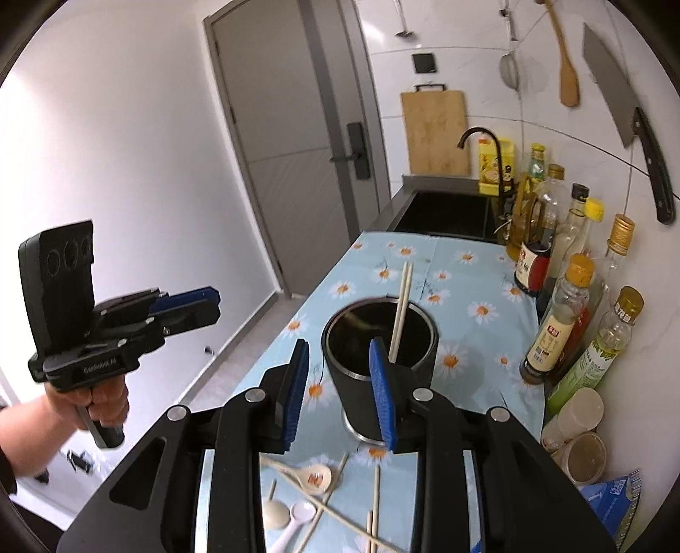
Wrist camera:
[INFO] the spot at pixel x=265, y=283 compared to the spot at pixel x=398, y=142, nearer: the spot at pixel x=398, y=142
[INFO] the spot at pixel x=408, y=357 compared to the spot at pixel x=427, y=105, nearer: the spot at pixel x=408, y=357
[INFO] the spot at pixel x=252, y=181 vs the spot at pixel x=359, y=155 closest: the spot at pixel x=359, y=155
[INFO] the spot at pixel x=359, y=155 distance from the spot at pixel x=447, y=204: 45.9 centimetres
